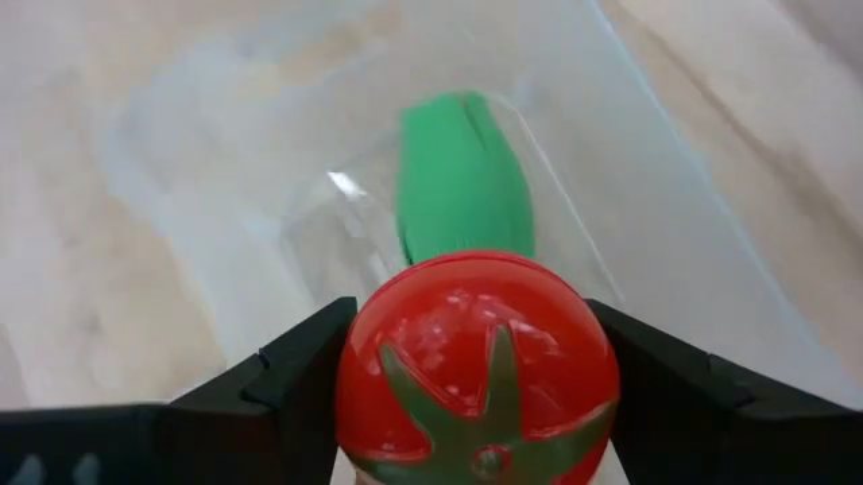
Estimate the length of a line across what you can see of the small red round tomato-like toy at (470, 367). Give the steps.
True size ≈ 4.8 cm
Endpoints: (340, 367), (616, 367)
Size in the image = 616 − 340 = 276 px
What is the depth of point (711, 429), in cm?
6.3
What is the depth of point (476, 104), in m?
0.184
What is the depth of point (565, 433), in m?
0.068
